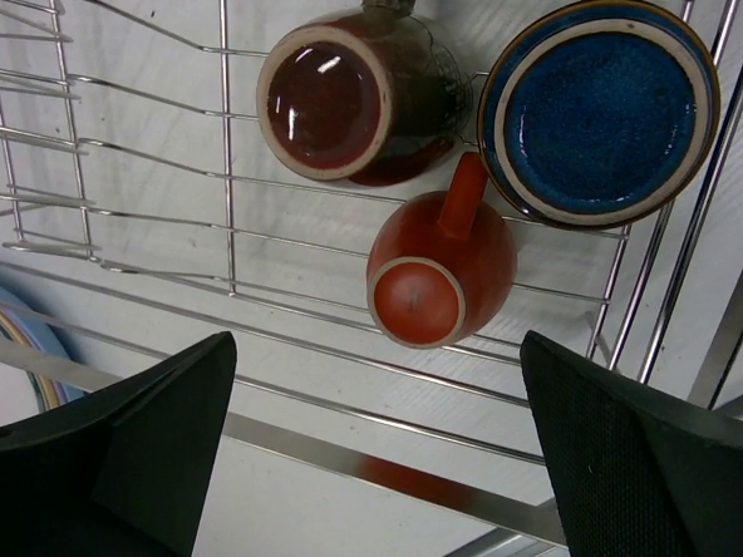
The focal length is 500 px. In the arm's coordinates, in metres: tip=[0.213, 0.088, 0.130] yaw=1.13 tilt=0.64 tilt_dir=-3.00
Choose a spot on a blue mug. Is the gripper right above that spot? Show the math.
Blue mug: pixel (600, 108)
Where the gripper would land: (414, 293)
Gap right in the image ≈ 0.054 m
Gap up in the image ≈ 0.065 m
Image right, in the arm's axes = (cos(yaw), sin(yaw)) = (cos(1.13), sin(1.13)) = (0.427, 0.904)
Image up, in the arm's axes = (-sin(yaw), cos(yaw)) = (-0.904, 0.427)
Move = gap right × image right + gap up × image up = 0.054 × (0.427, 0.904) + 0.065 × (-0.904, 0.427) = (-0.036, 0.077) m
Target = tip + move = (0.213, 0.088) + (-0.036, 0.077) = (0.177, 0.165) m
Distance to move = √((-0.036)² + 0.077²) = 0.085 m
Lined up (within 0.02 m)? 0.085 ≥ 0.02, so no
